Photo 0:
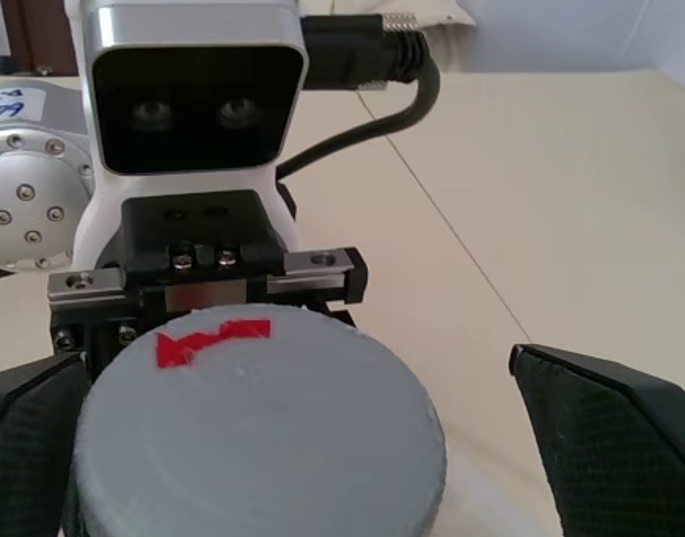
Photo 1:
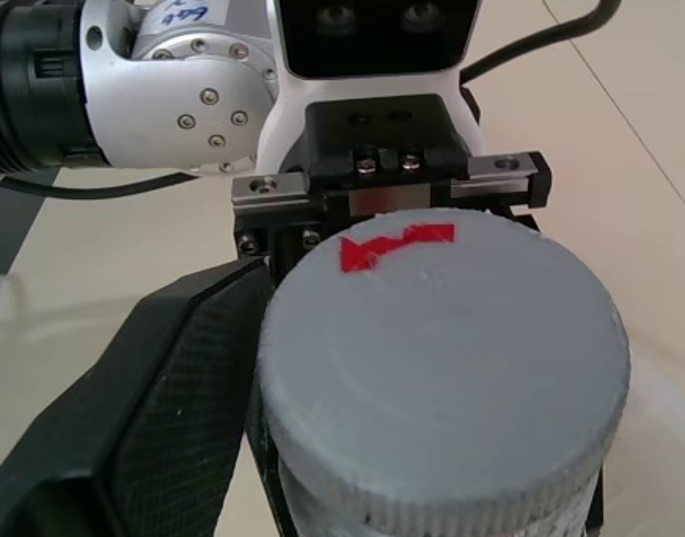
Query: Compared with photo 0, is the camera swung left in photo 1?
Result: Yes
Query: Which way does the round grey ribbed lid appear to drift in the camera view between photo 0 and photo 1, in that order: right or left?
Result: Right
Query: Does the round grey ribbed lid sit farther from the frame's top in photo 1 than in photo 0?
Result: No
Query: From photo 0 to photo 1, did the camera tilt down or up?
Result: Down
